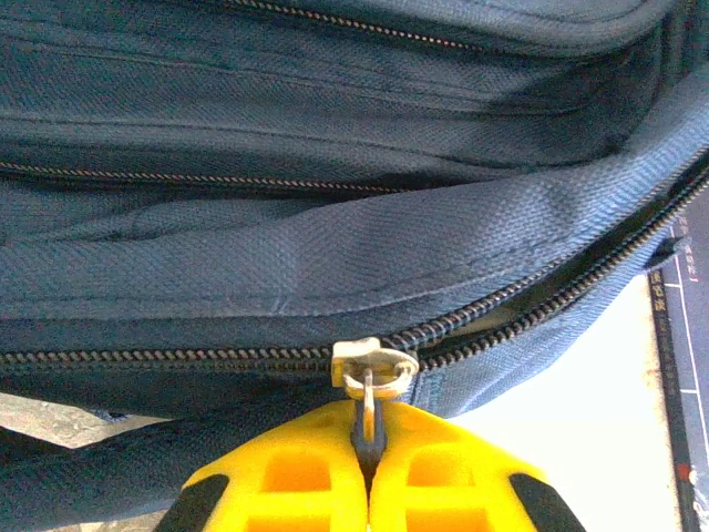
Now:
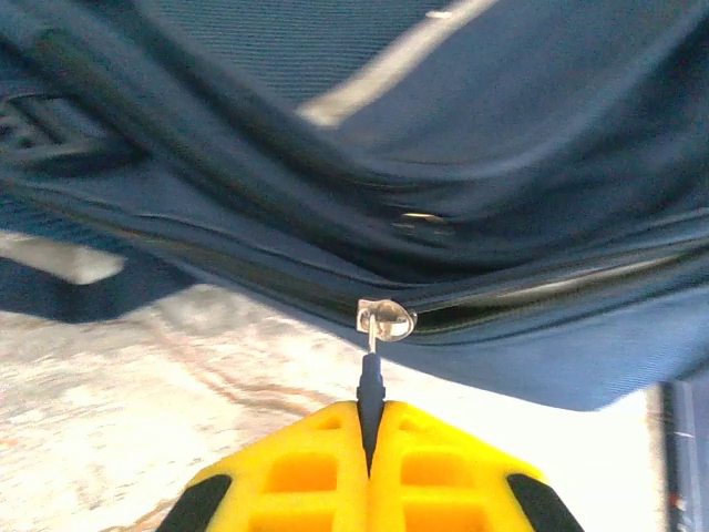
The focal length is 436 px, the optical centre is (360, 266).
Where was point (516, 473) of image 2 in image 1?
on the gripper
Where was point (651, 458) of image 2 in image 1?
[652, 424]
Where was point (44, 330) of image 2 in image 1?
out of view
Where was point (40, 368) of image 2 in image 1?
out of view
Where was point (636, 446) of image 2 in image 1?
[632, 410]
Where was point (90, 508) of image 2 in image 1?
out of view
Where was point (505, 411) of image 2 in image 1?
hidden
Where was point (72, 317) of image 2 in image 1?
out of view
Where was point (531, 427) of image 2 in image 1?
[500, 396]
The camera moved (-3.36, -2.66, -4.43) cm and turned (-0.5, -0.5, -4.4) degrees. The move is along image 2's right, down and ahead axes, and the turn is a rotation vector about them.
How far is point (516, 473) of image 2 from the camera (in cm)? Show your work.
Match in image 1: it moves with the camera, so can't triangulate
Estimated depth ≈ 6.2 cm
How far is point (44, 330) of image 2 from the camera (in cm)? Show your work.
Match in image 1: out of view, so can't triangulate
Estimated depth ≈ 18.4 cm
